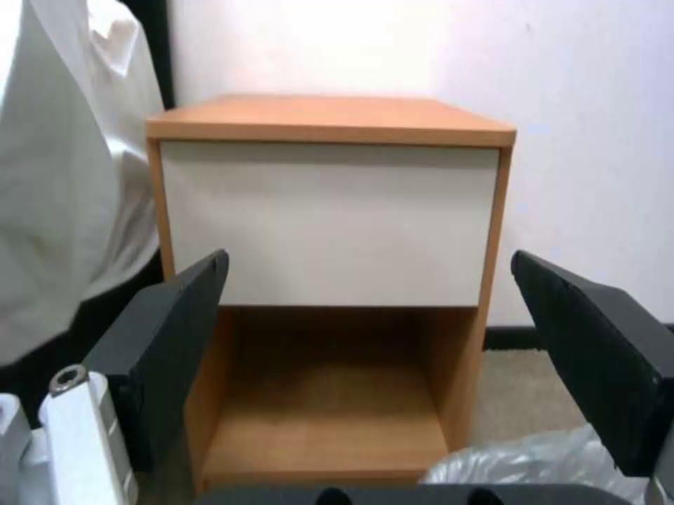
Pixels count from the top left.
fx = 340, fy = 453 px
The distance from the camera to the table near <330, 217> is 37.8 centimeters.
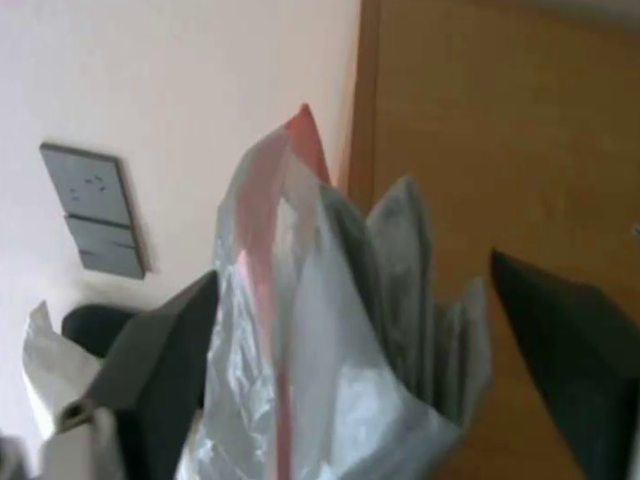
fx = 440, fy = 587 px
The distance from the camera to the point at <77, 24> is 38.6 centimeters.
